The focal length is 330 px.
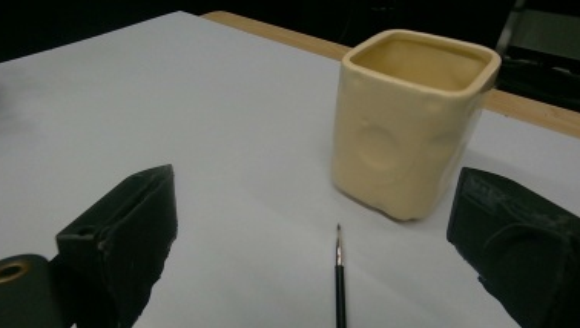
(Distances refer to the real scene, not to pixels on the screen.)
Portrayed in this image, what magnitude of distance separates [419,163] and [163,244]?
17.0 cm

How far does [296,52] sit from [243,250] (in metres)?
0.347

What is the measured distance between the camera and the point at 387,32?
250 millimetres

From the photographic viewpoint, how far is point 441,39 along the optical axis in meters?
0.240

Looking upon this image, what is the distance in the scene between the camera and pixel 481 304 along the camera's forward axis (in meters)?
0.206

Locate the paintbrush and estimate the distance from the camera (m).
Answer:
[338, 291], 0.211 m

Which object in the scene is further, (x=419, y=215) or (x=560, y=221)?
(x=419, y=215)

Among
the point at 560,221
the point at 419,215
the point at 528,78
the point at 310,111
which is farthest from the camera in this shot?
the point at 528,78

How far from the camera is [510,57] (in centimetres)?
187.2

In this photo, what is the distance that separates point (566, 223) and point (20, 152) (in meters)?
0.412

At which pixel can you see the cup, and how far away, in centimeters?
(405, 123), 19.9 centimeters

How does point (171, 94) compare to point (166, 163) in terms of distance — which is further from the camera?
point (171, 94)

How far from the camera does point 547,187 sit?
0.283m

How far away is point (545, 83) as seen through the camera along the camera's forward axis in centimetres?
172.3

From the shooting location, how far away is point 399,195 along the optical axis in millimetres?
233

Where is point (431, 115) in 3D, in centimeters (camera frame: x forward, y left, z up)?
(18.7, -7.8, 2.7)

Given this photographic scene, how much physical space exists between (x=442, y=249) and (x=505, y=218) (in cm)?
17.8

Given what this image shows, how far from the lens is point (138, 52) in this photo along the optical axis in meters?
0.505

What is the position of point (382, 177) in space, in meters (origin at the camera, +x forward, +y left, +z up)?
(0.232, -0.064, -0.009)
